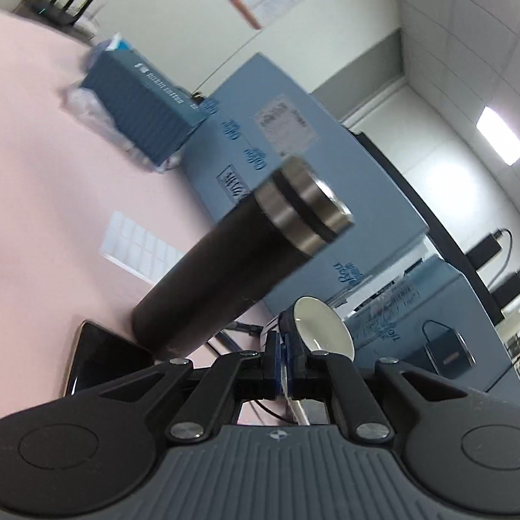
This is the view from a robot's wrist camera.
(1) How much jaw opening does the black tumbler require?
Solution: 65 millimeters
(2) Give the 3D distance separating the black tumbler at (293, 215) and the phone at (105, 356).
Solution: 180 millimeters
